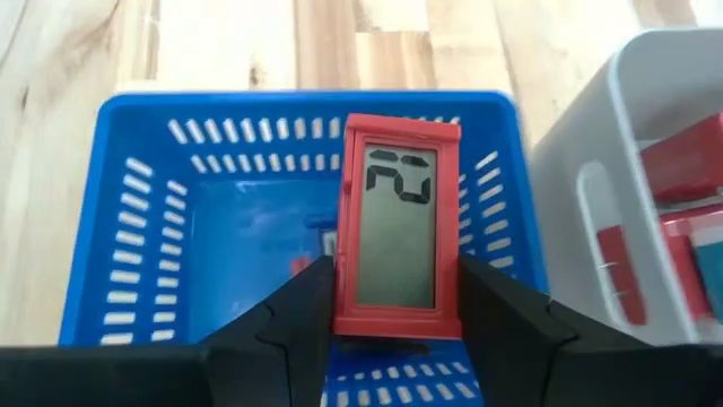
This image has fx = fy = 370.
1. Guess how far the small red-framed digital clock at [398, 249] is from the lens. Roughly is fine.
11 cm.
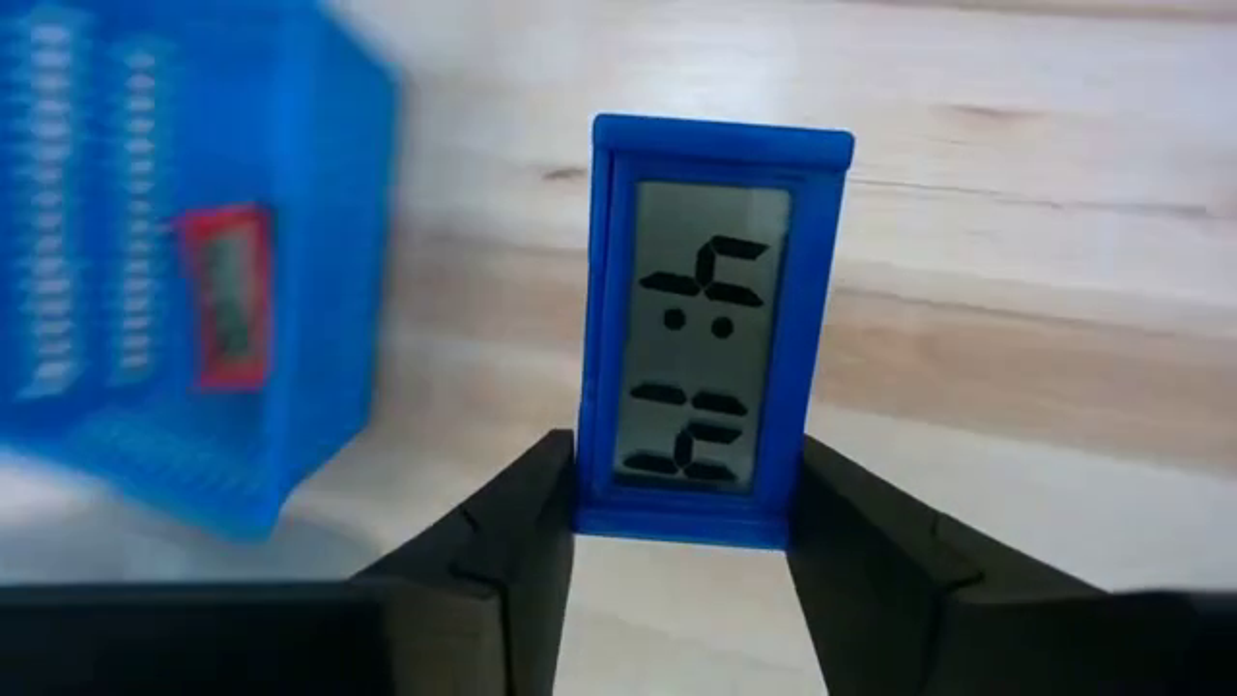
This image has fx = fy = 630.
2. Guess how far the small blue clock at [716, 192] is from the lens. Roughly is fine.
8 cm.
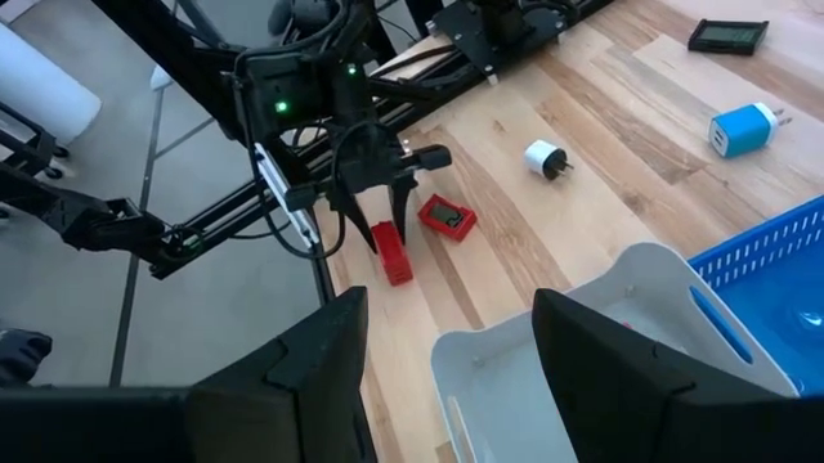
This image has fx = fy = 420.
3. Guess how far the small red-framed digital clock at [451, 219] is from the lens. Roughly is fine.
47 cm.
